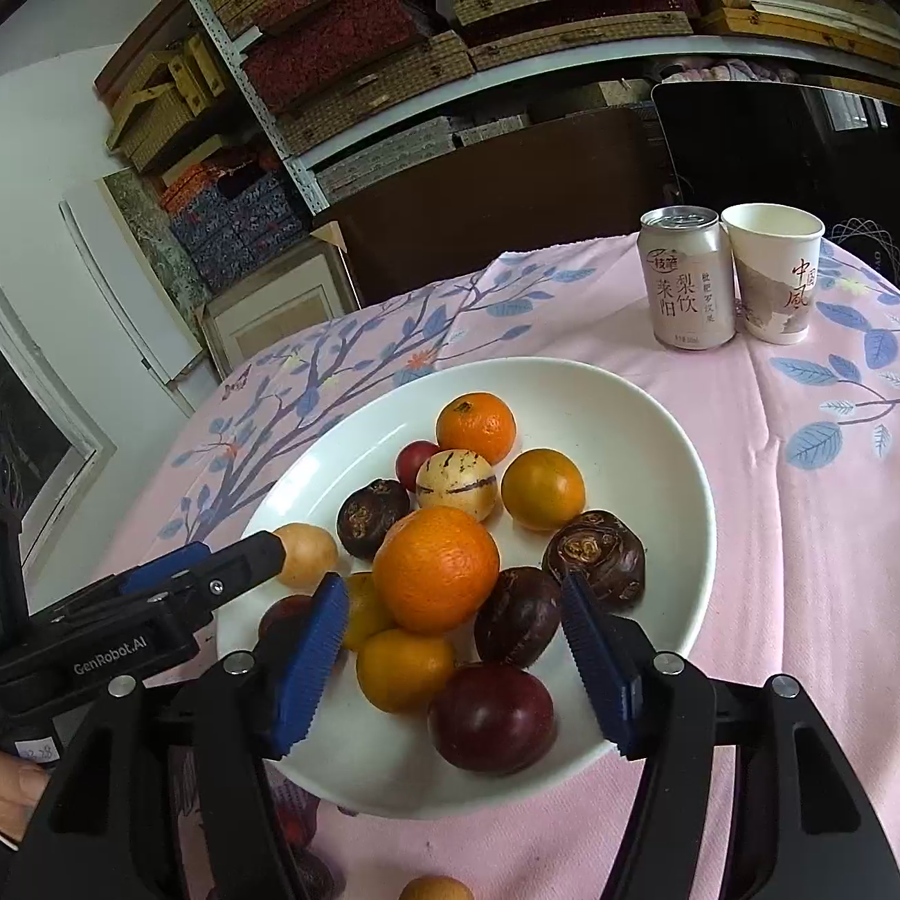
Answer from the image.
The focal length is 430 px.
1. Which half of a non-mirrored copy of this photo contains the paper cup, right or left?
Right.
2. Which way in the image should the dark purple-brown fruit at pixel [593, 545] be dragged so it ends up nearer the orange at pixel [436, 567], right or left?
Left.
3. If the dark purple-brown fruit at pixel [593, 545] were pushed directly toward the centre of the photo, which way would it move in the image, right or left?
Left.
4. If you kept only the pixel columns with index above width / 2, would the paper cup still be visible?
Yes.
